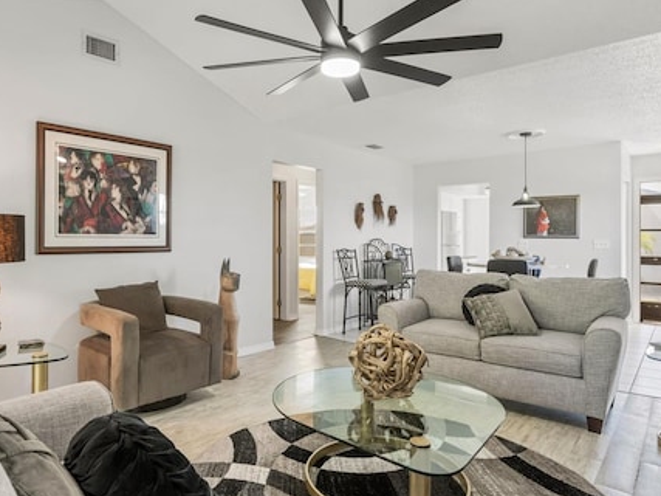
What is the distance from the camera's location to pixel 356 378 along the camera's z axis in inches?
83.8

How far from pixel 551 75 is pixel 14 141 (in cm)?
406

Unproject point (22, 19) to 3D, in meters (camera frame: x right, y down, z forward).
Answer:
(-2.10, -1.55, 2.87)

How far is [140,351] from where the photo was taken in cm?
286

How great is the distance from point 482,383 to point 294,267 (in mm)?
3826

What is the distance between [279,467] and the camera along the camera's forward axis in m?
2.29

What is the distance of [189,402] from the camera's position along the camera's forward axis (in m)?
3.28

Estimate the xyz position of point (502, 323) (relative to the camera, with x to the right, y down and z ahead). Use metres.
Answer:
(1.21, 0.53, 3.41)

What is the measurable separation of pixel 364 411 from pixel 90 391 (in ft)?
3.72

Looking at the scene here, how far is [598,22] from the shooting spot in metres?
2.92

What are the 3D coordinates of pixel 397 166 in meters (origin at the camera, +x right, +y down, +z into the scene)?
(1.03, -1.31, 7.39)

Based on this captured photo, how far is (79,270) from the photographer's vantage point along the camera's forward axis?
3.25 metres

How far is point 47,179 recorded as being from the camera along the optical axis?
9.92 ft

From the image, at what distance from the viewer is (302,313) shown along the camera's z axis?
7314mm

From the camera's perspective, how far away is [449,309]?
4021 millimetres

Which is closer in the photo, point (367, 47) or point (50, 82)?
point (367, 47)

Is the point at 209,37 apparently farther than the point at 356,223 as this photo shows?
No

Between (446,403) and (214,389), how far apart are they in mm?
2011

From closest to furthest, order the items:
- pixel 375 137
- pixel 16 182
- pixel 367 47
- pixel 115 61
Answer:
pixel 367 47 < pixel 16 182 < pixel 115 61 < pixel 375 137

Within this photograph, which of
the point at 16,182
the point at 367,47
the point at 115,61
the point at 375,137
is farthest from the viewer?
the point at 375,137

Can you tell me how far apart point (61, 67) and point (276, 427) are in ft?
9.49

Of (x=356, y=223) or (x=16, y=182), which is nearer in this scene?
(x=16, y=182)

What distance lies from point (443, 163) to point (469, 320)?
14.4 feet
